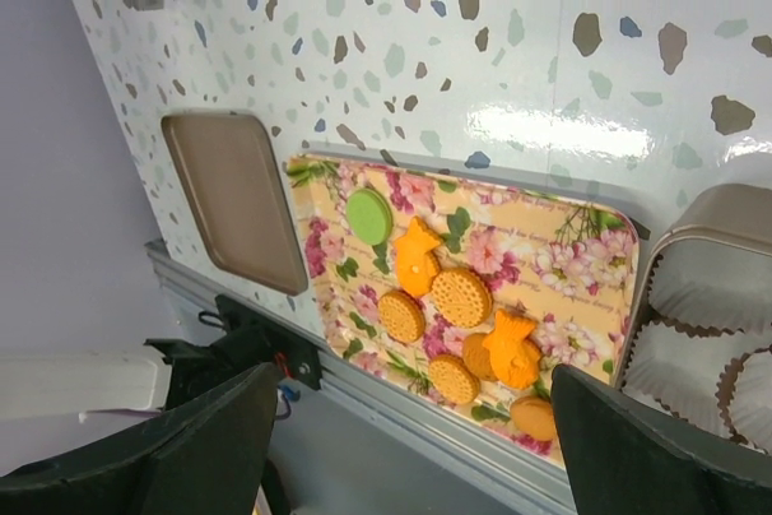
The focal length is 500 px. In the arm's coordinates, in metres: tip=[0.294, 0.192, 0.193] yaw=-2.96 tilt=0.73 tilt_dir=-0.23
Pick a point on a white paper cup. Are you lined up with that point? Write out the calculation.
White paper cup: pixel (708, 283)
Spot straight below the gripper: (635, 195)
Error right in the picture ≈ 0.050 m
Error up in the picture ≈ -0.028 m
Picture right, in the arm's axes = (cos(yaw), sin(yaw)) = (cos(-2.96), sin(-2.96)) = (-0.984, -0.181)
Picture up, in the arm's axes = (-sin(yaw), cos(yaw)) = (0.181, -0.984)
Move = error right * picture right + error up * picture up = 0.050 * (-0.984, -0.181) + (-0.028) * (0.181, -0.984) = (-0.054, 0.019) m
New position = tip + move = (0.294, 0.192) + (-0.054, 0.019) = (0.240, 0.211) m
Distance to move = sqrt((-0.054)^2 + 0.019^2) = 0.057 m
Lined up (within 0.02 m)? 0.057 >= 0.02, so no
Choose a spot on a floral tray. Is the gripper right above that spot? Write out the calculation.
Floral tray: pixel (556, 258)
Spot straight below the gripper: (635, 195)
Error right in the picture ≈ -0.037 m
Error up in the picture ≈ -0.050 m
Picture right, in the arm's axes = (cos(yaw), sin(yaw)) = (cos(-2.96), sin(-2.96)) = (-0.984, -0.181)
Picture up, in the arm's axes = (-sin(yaw), cos(yaw)) = (0.181, -0.984)
Move = error right * picture right + error up * picture up = -0.037 * (-0.984, -0.181) + (-0.050) * (0.181, -0.984) = (0.027, 0.056) m
New position = tip + move = (0.294, 0.192) + (0.027, 0.056) = (0.321, 0.248) m
Distance to move = sqrt(0.027^2 + 0.056^2) = 0.062 m
Lined up (within 0.02 m)? 0.062 >= 0.02, so no
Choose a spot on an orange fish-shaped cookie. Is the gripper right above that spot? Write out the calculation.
Orange fish-shaped cookie: pixel (514, 356)
Spot straight below the gripper: (635, 195)
Error right in the picture ≈ -0.048 m
Error up in the picture ≈ -0.125 m
Picture right, in the arm's axes = (cos(yaw), sin(yaw)) = (cos(-2.96), sin(-2.96)) = (-0.984, -0.181)
Picture up, in the arm's axes = (-sin(yaw), cos(yaw)) = (0.181, -0.984)
Move = error right * picture right + error up * picture up = -0.048 * (-0.984, -0.181) + (-0.125) * (0.181, -0.984) = (0.025, 0.132) m
New position = tip + move = (0.294, 0.192) + (0.025, 0.132) = (0.319, 0.324) m
Distance to move = sqrt(0.025^2 + 0.132^2) = 0.134 m
Lined up (within 0.02 m)? 0.134 >= 0.02, so no
